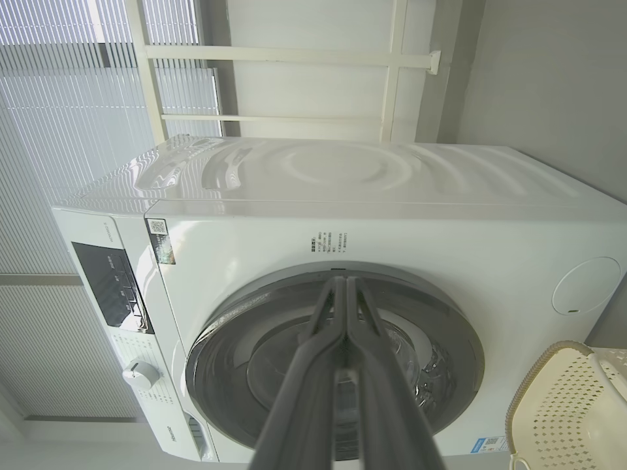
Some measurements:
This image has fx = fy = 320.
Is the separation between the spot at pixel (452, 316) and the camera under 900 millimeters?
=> Yes
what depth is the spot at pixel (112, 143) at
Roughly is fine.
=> Roughly 1432 millimeters
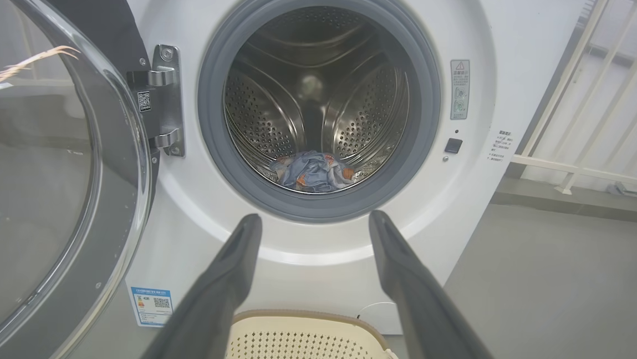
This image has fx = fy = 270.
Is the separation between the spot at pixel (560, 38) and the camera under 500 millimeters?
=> Yes
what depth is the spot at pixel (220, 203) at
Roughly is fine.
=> Roughly 425 millimeters
